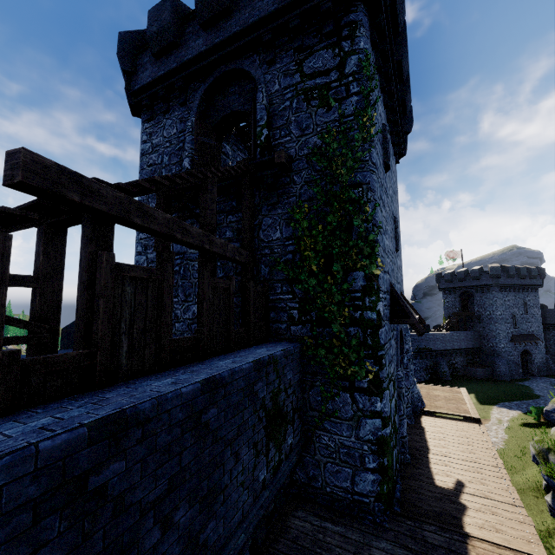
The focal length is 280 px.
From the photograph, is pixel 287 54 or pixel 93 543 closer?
pixel 93 543

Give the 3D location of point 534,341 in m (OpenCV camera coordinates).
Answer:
(40.25, 9.98, 43.44)

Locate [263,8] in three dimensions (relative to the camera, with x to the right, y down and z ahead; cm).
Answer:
(-47, -881, 908)

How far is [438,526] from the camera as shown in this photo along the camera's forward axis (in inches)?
246

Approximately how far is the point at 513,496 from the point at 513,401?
3167cm

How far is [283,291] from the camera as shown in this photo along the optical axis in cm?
830

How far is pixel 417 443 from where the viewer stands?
10320 millimetres

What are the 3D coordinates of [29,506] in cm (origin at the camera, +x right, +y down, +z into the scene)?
(-177, 163, 198)

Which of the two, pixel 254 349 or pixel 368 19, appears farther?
pixel 368 19

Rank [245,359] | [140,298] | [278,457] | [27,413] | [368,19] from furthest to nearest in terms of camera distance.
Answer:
[368,19] > [278,457] > [245,359] > [140,298] > [27,413]

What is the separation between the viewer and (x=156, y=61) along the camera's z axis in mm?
11508

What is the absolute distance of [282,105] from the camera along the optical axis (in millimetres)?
8945

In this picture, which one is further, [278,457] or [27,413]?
[278,457]

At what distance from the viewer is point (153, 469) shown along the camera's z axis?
9.77 ft

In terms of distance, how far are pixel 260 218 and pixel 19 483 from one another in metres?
7.84

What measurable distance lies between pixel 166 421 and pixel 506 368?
175 feet

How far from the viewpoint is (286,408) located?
6520 millimetres

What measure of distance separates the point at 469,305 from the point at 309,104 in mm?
56512

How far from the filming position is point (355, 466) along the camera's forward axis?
6.91m

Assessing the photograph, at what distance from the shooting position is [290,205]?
846 centimetres

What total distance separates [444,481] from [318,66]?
42.3 feet

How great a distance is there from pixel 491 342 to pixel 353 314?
49.0 meters

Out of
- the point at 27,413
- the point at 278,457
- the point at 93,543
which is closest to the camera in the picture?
the point at 93,543
